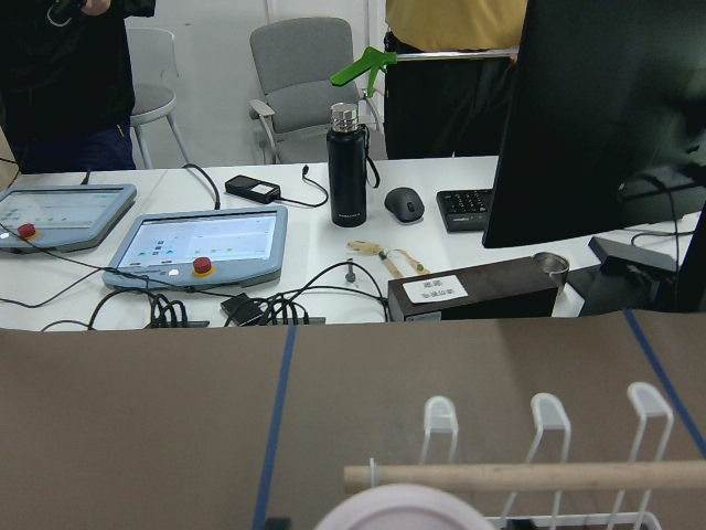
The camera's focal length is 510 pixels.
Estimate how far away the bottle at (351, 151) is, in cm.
95.3
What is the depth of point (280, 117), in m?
2.141
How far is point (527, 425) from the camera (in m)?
0.488
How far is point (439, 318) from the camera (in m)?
0.695
